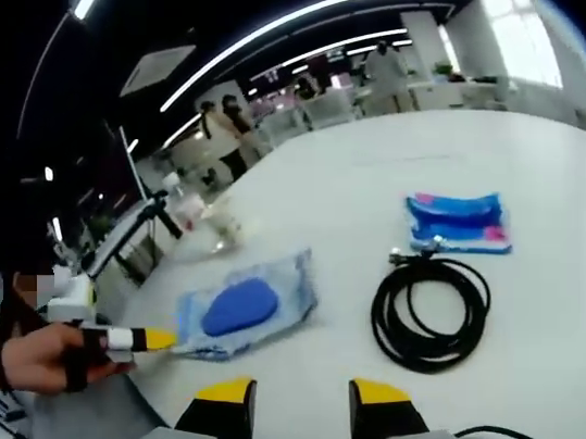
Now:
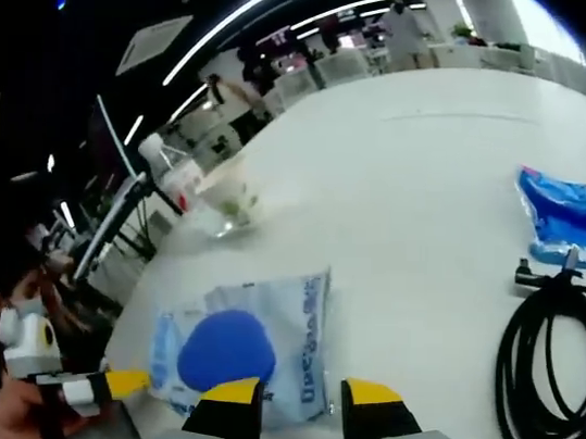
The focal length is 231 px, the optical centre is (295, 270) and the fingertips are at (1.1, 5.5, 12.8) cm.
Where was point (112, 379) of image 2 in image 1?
[149, 334]
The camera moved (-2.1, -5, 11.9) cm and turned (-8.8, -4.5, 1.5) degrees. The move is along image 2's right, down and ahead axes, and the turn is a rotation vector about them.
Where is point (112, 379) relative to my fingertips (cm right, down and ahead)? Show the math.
Match in image 1: (149, 334)
Lens distortion: too large to triangulate
Depth by eye: about 14.5 cm
Right of the camera: about -17.0 cm
Down from the camera: about 10.2 cm
Offset = (right, down, depth) - fingertips = (-17.0, 10.2, 14.5) - (1.1, 5.5, 12.8) = (-18.1, 4.7, 1.7) cm
Is that point where the fingertips would close? no
